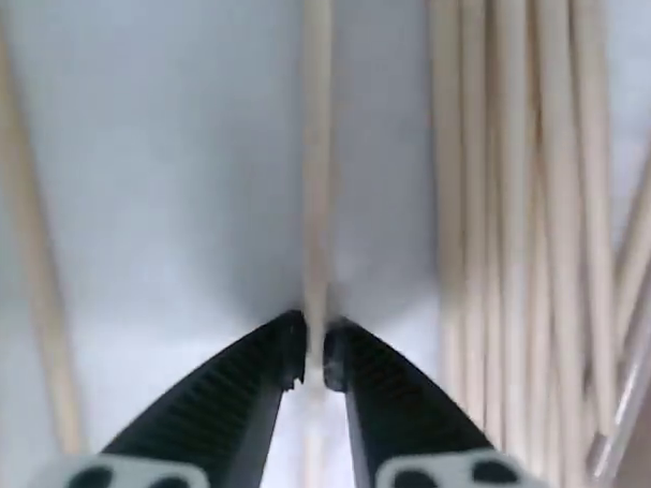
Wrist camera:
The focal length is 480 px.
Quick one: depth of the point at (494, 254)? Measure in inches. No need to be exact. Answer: 5
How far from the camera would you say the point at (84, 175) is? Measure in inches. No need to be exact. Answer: 5
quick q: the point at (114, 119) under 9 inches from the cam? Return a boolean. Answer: true
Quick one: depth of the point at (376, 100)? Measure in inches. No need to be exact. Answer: 5
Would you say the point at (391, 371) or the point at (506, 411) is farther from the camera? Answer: point at (506, 411)
